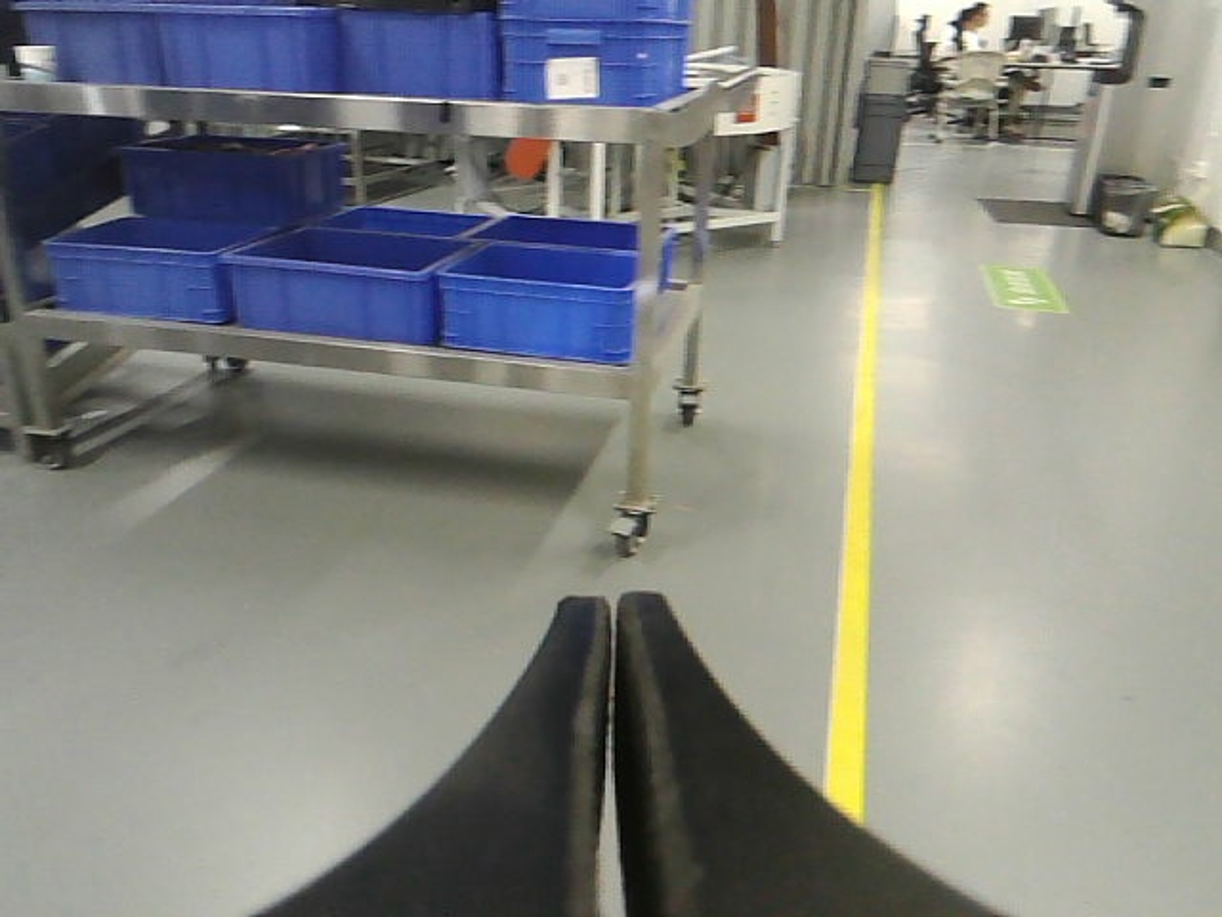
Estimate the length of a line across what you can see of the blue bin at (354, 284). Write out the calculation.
Physical span ~ 46.7 cm
Edges: (230, 273), (436, 292)
Span in pixels = sqrt((436 - 230)**2 + (292 - 273)**2) = 207 px
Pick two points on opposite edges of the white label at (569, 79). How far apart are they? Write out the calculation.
Physical span ~ 10.4 cm
Edges: (547, 79), (598, 79)
Span in pixels = 598 - 547 = 51 px
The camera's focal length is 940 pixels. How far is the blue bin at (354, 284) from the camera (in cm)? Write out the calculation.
Distance from the camera = focal length * physical span / span in pixels = 940 * 46.7 / 207 = 212.1 cm
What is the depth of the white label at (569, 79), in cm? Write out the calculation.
Distance from the camera = focal length * physical span / span in pixels = 940 * 10.4 / 51 = 191.7 cm
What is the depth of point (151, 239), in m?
2.376
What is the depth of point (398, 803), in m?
1.348
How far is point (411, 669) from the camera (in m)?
1.629
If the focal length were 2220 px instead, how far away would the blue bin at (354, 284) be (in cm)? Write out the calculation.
Distance from the camera = focal length * physical span / span in pixels = 2220 * 46.7 / 207 = 500.8 cm
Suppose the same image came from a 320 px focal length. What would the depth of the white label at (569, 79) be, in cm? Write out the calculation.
Distance from the camera = focal length * physical span / span in pixels = 320 * 10.4 / 51 = 65.3 cm
